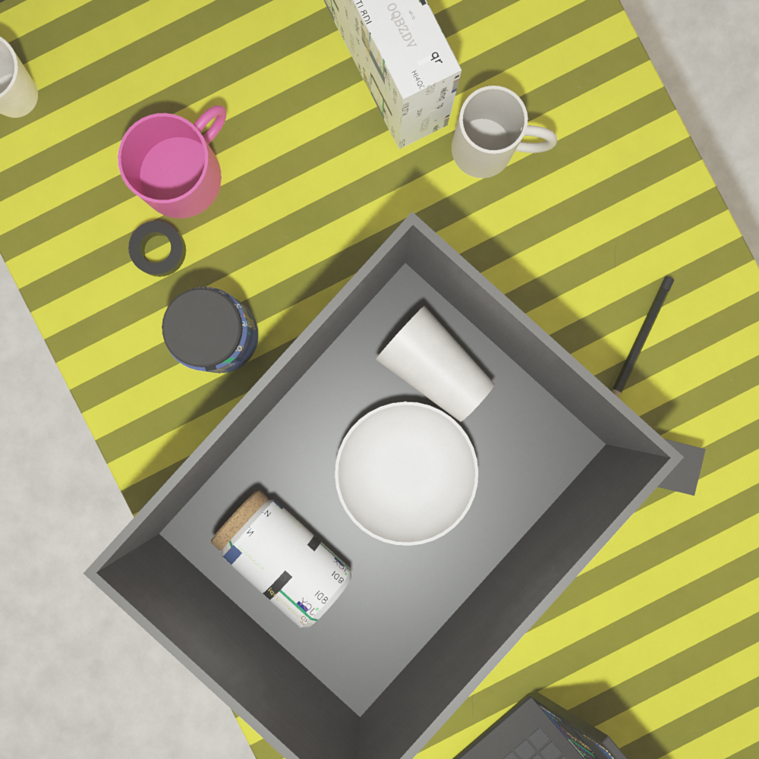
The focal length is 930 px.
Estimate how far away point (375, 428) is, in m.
0.959
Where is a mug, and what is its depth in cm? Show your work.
Position in the image: (172, 162)
Endpoints: (117, 155), (219, 163)
Size in the image = sqrt((219 - 117)^2 + (163 - 155)^2) = 102 px
Actual size ≈ 9.9 cm
Depth = focal length * actual size / size in the image = 930 * 9.9 / 102 = 90.3 cm
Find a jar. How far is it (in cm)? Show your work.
Position in the image: (209, 330)
Endpoints: (191, 368), (228, 294)
Size in the image = sqrt((228 - 191)^2 + (368 - 294)^2) = 83 px
Actual size ≈ 7.8 cm
Depth = focal length * actual size / size in the image = 930 * 7.8 / 83 = 87.4 cm
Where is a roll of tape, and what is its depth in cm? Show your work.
Position in the image: (140, 244)
Endpoints: (136, 228), (177, 269)
Size in the image = sqrt((177 - 136)^2 + (269 - 228)^2) = 58 px
Actual size ≈ 6.0 cm
Depth = focal length * actual size / size in the image = 930 * 6.0 / 58 = 96.2 cm
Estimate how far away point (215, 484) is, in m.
0.974
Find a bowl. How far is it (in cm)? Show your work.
Position in the image: (406, 473)
Endpoints: (356, 423), (457, 524)
Size in the image = sqrt((457 - 356)^2 + (524 - 423)^2) = 143 px
Actual size ≈ 14.4 cm
Depth = focal length * actual size / size in the image = 930 * 14.4 / 143 = 93.7 cm
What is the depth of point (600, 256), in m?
0.982
